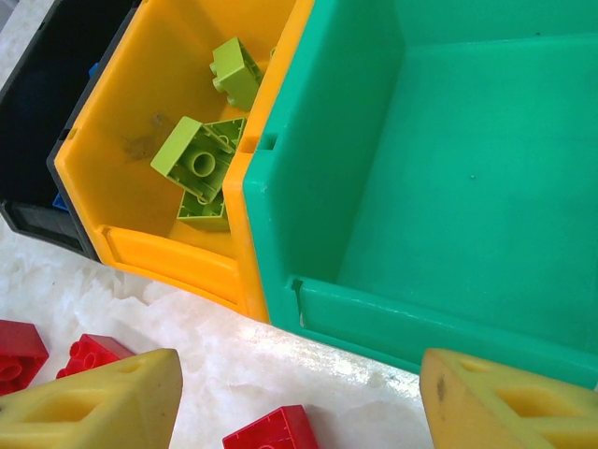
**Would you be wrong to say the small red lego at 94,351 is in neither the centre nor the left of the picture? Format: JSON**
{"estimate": "yes"}

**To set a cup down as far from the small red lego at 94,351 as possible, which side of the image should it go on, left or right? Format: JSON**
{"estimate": "right"}

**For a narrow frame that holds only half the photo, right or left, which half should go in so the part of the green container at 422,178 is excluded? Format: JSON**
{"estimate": "left"}

